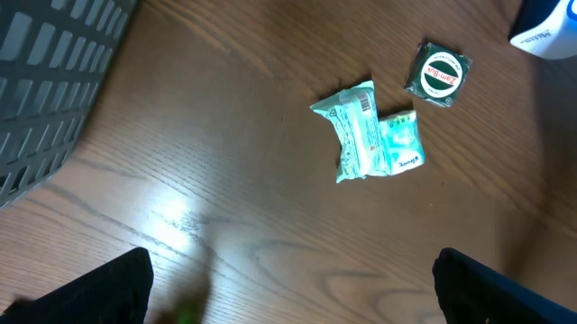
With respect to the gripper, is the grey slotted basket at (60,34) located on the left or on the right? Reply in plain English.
It's left for the grey slotted basket at (60,34).
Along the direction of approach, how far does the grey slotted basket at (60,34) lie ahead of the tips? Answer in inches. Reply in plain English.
5.8 inches.
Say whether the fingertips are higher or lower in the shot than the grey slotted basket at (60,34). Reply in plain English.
In the shot, the fingertips appear lower than the grey slotted basket at (60,34).
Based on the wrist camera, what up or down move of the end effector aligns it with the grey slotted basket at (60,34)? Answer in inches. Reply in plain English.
That's 2.5 inches up, gripper frame.
